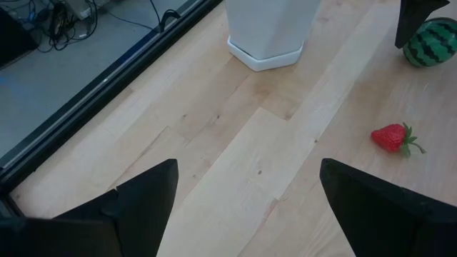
Advance the TCP 50 cm along its approach direction: would it remain short of the green striped toy watermelon?

no

Advance the TCP 8 cm along its approach direction: would it remain short of the small strawberry?

yes

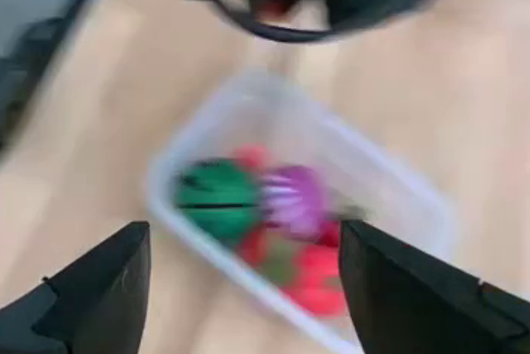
Advance the TCP 9 cm along its approach direction: would it remain short of the watermelon ball at (216, 192)?

yes

Advance the TCP 10 cm along its approach direction: would it remain short of the container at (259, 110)?

yes

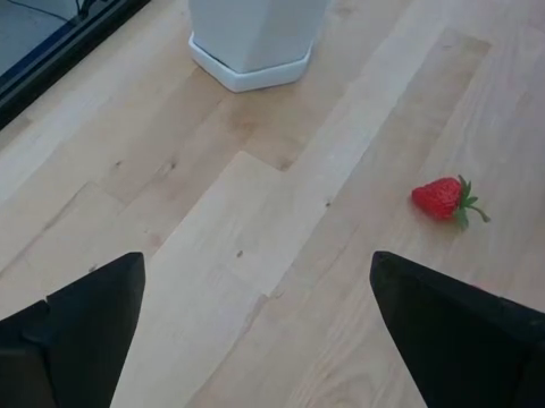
Advance the TCP 7.1 cm along its approach direction: would it remain short of the small strawberry at (443, 198)?

yes

Advance the TCP 9.7 cm along its approach direction: would it remain short of the white hexagonal pot at (253, 34)?

yes

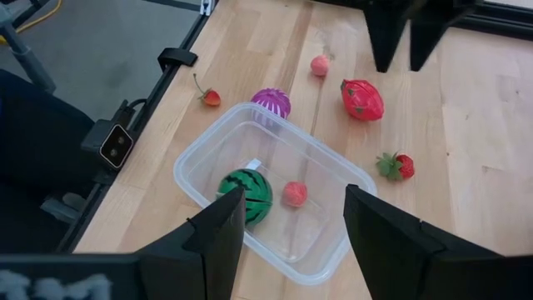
Advance the TCP 47 cm along its approach direction: would it remain short of the strawberry at (396, 165)?

no

Advance the TCP 30 cm along its approach direction: would it remain short of the little watermelon?

no

